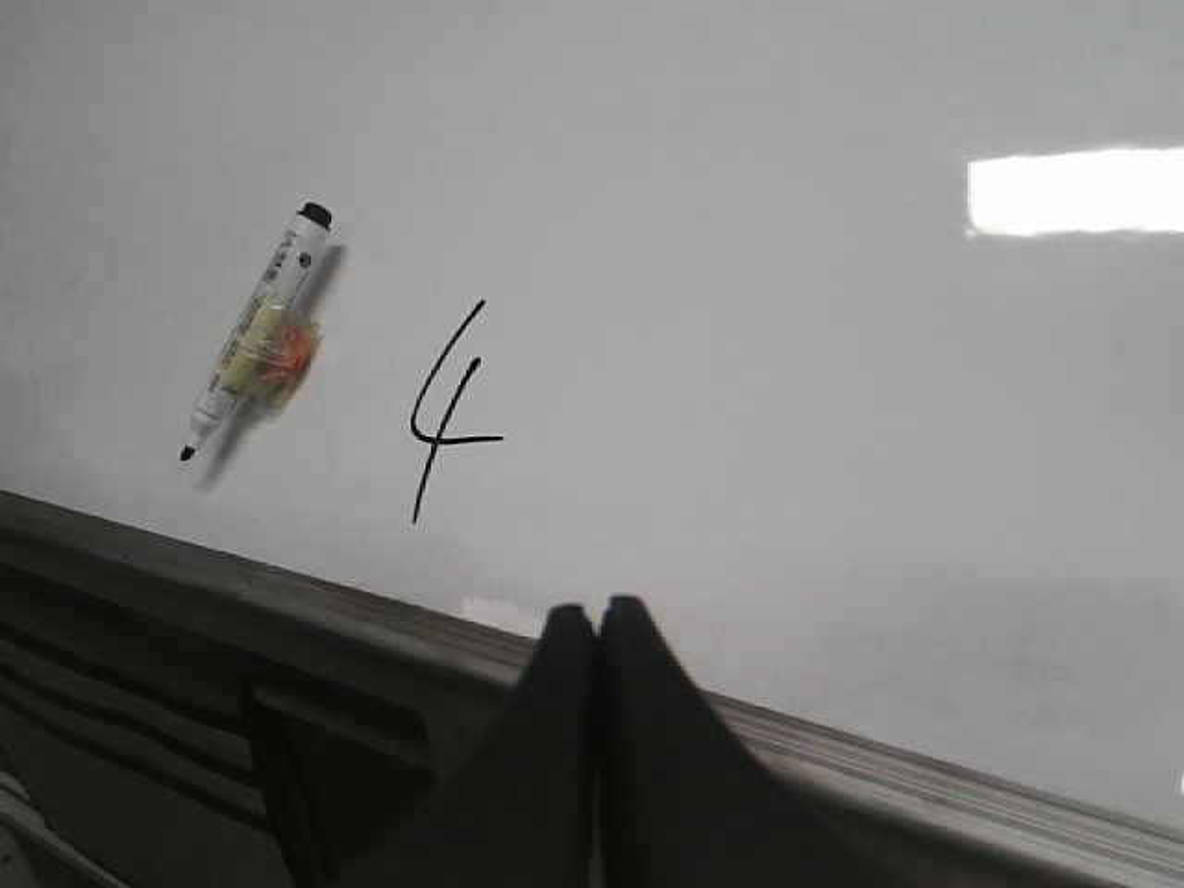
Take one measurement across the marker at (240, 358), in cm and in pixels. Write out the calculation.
Real size ≈ 13.9 cm
Endpoints: (186, 459), (322, 207)
Size in the image = √((322 − 186)² + (459 − 207)²) = 286 px
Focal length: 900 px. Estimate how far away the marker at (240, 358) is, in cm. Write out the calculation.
Distance = focal length × real size / size in the image = 900 × 13.9 / 286 = 43.7 cm
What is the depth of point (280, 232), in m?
0.472
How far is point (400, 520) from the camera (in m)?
0.369
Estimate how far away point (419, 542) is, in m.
0.362
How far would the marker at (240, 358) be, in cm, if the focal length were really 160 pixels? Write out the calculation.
Distance = focal length × real size / size in the image = 160 × 13.9 / 286 = 7.8 cm
